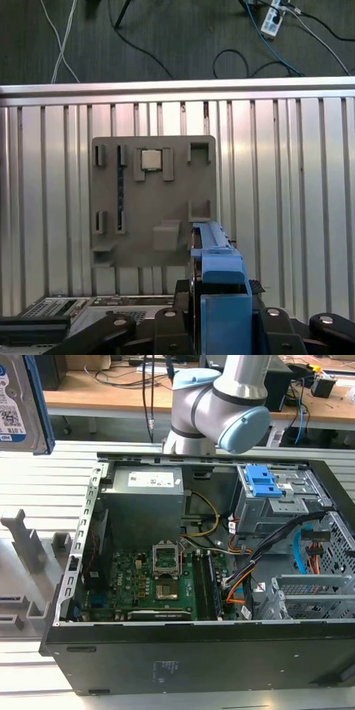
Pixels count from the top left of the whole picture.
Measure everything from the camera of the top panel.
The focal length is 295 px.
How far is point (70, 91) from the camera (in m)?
0.501
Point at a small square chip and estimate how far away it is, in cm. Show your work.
Location: (153, 159)
Edges: (151, 149), (151, 170)
Span in pixels = 170 - 149 = 21 px
Physical span ~ 3.4 cm
Depth = focal length * physical span / span in pixels = 295 * 3.4 / 21 = 47.8 cm
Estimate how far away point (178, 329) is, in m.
0.098
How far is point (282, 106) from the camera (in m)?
0.506
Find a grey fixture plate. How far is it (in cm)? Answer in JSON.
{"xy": [153, 203], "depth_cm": 48.9}
